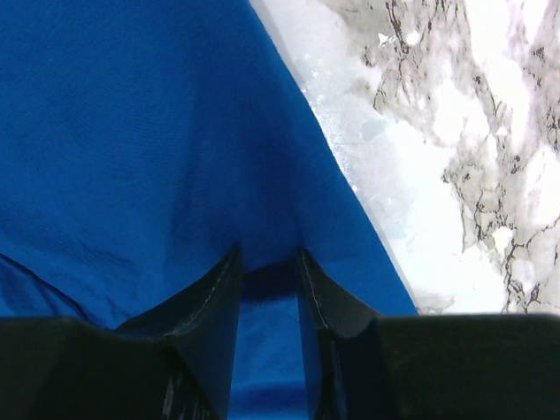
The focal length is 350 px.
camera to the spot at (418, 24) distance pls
11.2 cm
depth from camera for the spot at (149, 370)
5.1 cm
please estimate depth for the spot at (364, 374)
4.1 cm
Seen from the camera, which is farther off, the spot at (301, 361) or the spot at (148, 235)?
The spot at (301, 361)
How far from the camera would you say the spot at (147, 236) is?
13.7 cm
